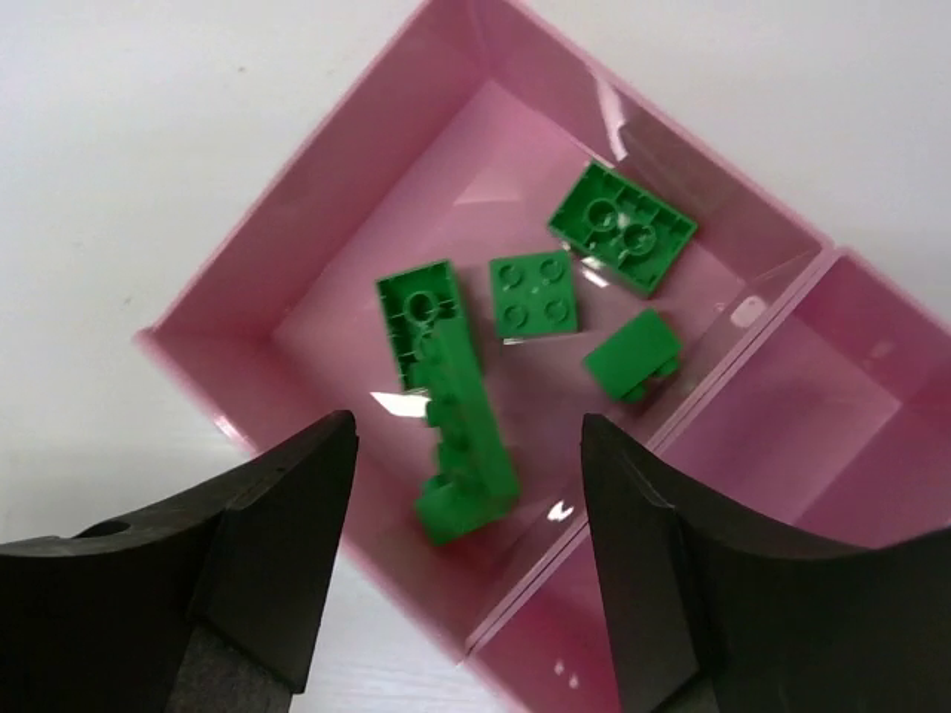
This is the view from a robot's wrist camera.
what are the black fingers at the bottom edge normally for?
They're gripper fingers, used for grasping and picking up objects.
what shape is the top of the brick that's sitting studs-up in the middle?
It's roughly square, with four round studs.
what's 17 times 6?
17 times 6 is 102.
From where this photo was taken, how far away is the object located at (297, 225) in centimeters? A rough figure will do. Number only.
22
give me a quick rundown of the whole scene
A pink open container sits on a white surface, with several green toy bricks lying in various orientations inside it. Another pink compartment is partly visible to the right, and two black gripper fingers reach in from the bottom.
